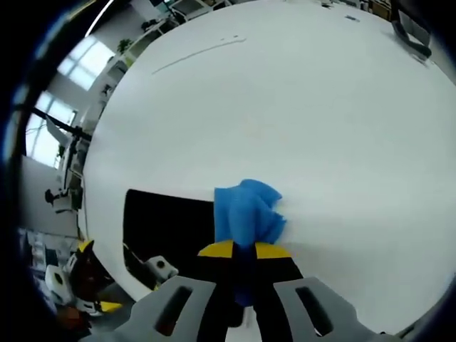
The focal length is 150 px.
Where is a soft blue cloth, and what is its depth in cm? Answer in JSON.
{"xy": [246, 219], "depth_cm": 10.2}
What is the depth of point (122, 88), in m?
0.430
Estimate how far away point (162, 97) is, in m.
0.258
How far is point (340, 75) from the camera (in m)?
0.147
